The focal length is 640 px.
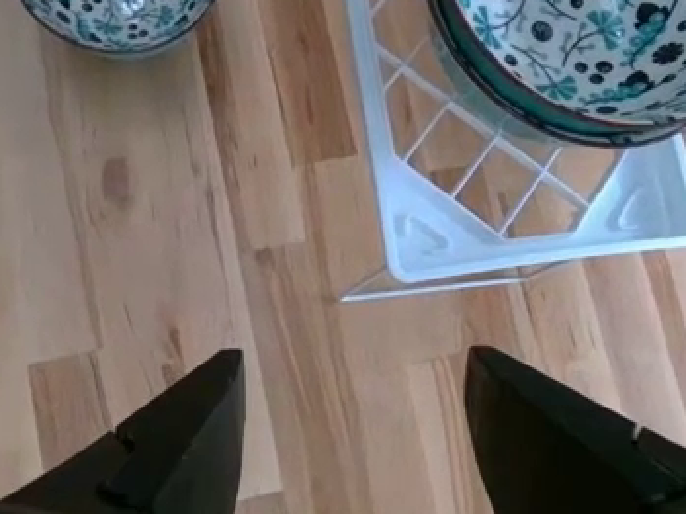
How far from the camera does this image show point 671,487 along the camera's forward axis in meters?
0.063

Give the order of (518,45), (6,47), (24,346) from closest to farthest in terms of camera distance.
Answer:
(518,45)
(24,346)
(6,47)

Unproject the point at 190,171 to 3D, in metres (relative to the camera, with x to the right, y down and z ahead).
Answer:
(-0.097, -0.054, 0.397)

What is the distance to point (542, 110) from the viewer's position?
20.9 centimetres

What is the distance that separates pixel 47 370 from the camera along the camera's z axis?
0.360 meters

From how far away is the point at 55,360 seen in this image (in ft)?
1.186

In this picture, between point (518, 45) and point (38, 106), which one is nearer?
point (518, 45)

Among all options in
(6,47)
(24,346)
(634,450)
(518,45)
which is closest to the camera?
(634,450)

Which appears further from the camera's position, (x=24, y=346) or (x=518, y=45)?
(x=24, y=346)

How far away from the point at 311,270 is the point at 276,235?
0.103 feet

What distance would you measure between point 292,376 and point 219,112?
0.573 ft

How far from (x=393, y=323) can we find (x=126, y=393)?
0.554 ft

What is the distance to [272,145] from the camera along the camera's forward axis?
0.410 meters

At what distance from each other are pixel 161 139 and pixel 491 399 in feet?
1.136

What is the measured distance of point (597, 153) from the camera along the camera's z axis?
1.477 feet

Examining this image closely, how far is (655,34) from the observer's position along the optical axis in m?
0.256

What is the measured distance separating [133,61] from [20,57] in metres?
0.071

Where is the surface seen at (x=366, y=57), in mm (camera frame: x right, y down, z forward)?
(9, -84, 271)

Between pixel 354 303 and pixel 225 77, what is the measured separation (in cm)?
17.0

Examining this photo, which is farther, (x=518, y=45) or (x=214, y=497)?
(x=518, y=45)

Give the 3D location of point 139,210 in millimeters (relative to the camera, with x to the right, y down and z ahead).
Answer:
(-127, -29, 387)

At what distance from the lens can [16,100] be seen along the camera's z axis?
385mm

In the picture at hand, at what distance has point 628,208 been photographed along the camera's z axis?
28.2 centimetres
